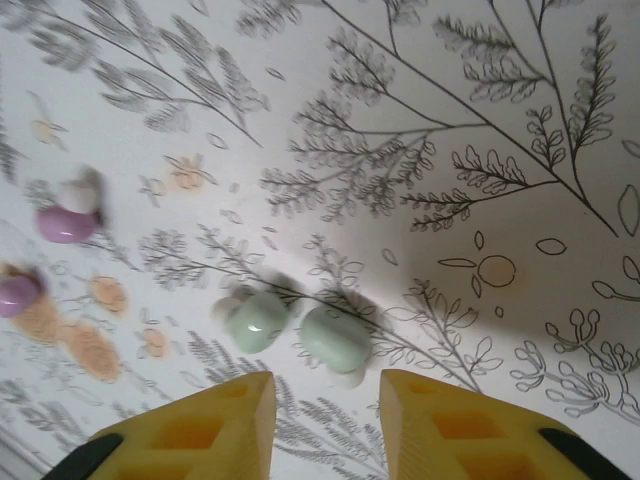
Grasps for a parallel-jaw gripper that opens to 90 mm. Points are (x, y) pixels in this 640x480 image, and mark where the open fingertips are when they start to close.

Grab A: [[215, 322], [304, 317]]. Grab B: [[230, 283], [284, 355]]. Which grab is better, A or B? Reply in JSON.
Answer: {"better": "B", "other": "blocked"}

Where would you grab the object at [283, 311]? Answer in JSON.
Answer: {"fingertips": [[223, 272], [288, 367]]}

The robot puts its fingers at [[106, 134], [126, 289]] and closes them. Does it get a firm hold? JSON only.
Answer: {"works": false, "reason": "misses"}

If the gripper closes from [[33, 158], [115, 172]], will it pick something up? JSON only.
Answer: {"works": false, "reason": "slips"}

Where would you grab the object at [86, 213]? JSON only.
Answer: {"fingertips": [[38, 195], [118, 220]]}

